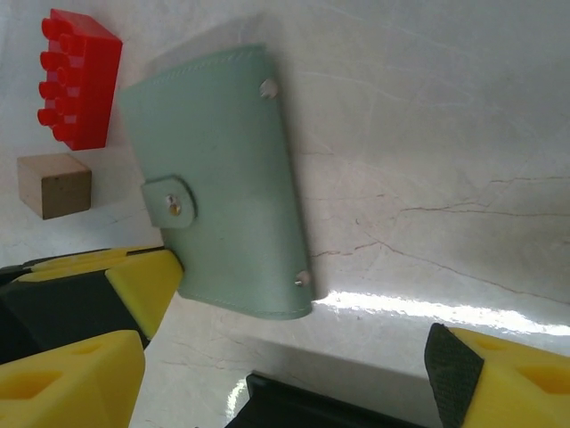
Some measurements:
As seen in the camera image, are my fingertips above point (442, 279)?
No.
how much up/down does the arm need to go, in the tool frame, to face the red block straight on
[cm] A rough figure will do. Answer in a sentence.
The tool-frame vertical offset from the gripper line to the red block comes out to 6 cm up.
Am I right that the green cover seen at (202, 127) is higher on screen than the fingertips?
Yes.
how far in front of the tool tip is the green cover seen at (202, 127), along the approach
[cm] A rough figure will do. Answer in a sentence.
Only counting the approach direction, the green cover is forward of the fingertip plane by 7 cm.
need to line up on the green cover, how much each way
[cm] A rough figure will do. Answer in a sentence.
For the TCP to aim directly at the green cover, the required in-plane correction is 3 cm to the left and 4 cm up.
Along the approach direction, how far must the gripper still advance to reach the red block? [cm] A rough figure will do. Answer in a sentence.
In the gripper's forward direction, the gap from the tips to the red block measures 12 cm.
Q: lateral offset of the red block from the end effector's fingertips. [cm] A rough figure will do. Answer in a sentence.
Centering the tool tip on the red block calls for a sideways translation of 10 cm to the left.
